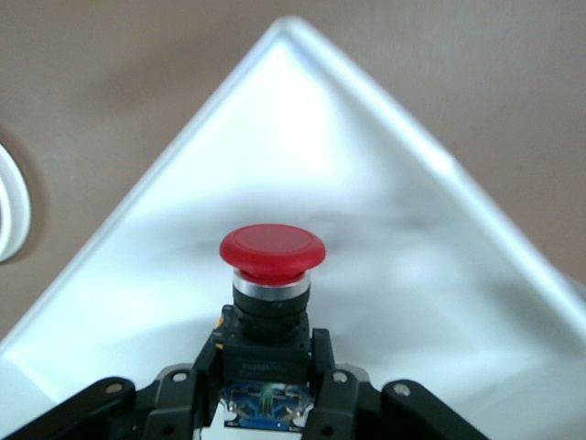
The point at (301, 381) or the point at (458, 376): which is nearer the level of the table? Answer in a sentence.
The point at (458, 376) is lower.
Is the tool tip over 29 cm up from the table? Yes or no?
no
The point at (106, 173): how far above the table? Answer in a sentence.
Its height is 0.0 cm.
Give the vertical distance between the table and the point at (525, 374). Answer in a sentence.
Its height is 2.5 cm.
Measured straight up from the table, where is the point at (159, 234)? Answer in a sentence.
Its height is 7.5 cm.
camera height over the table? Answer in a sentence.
It's 31.0 cm up.
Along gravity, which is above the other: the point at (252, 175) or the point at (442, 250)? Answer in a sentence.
It's the point at (252, 175).
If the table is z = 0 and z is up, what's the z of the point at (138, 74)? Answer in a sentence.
Its height is 0.0 cm.
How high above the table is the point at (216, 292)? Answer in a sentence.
Its height is 7.8 cm.
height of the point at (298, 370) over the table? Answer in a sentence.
It's 19.4 cm up.
